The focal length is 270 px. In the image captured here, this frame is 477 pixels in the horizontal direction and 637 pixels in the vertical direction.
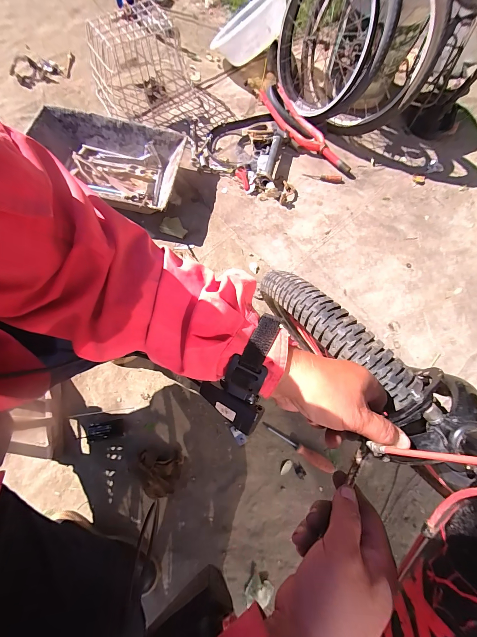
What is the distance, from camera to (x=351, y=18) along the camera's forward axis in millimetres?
836

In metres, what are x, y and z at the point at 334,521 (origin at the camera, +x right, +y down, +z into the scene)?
(0.079, 0.166, 0.223)

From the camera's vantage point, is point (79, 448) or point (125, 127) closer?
point (79, 448)

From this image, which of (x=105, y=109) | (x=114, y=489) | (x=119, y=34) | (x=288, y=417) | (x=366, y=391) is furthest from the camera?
(x=105, y=109)

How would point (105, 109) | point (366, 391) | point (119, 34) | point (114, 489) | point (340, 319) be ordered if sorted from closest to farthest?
point (366, 391), point (340, 319), point (114, 489), point (119, 34), point (105, 109)

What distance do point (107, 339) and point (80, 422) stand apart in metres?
0.57

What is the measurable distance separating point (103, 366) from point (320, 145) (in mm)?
1055

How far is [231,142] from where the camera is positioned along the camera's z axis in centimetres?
103.2

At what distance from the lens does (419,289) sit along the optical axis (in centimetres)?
88.3

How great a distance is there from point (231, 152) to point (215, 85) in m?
0.36

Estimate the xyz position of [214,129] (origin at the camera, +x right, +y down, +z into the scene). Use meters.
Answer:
(-0.091, -0.716, 1.028)

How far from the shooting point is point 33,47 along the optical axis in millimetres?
1107

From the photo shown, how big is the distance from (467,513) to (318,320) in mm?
217

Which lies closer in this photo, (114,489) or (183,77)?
(114,489)

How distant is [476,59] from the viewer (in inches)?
41.97

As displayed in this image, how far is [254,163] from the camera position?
3.246ft

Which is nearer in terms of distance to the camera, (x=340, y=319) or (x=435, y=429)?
(x=435, y=429)

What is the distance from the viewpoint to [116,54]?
96.7cm

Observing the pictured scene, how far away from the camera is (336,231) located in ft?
3.07

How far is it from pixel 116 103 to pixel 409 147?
1127 mm

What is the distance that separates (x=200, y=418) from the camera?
719 mm

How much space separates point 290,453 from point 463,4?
1741mm

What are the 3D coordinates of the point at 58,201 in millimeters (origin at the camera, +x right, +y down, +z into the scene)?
(-131, -86, 198)
